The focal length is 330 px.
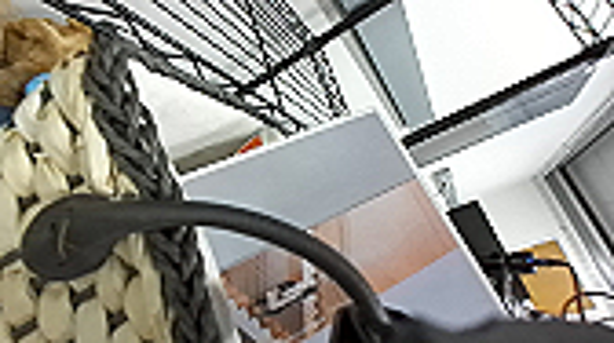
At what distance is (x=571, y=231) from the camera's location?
3.634 m

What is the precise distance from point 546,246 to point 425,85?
3.611m

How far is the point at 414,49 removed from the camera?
3.110 ft

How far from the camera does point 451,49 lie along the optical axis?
101.9 centimetres

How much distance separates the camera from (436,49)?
993mm

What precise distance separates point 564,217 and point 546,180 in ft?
1.500

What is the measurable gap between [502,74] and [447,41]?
44.8 centimetres

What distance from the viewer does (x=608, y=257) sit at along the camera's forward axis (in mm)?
3379

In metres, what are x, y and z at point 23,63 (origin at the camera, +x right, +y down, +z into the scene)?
(-0.367, -0.154, 0.427)

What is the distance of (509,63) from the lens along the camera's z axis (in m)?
1.201

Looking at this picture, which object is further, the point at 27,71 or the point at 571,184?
the point at 571,184

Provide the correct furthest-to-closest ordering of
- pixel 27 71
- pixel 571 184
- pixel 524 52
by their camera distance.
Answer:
pixel 571 184, pixel 524 52, pixel 27 71

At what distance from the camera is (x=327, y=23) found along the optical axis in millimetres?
819

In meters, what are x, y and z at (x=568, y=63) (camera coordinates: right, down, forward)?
(0.432, -0.191, 0.529)

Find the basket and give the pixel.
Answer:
(49,315)

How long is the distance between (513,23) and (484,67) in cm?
19.4

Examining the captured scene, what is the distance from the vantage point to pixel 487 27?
97.4 centimetres
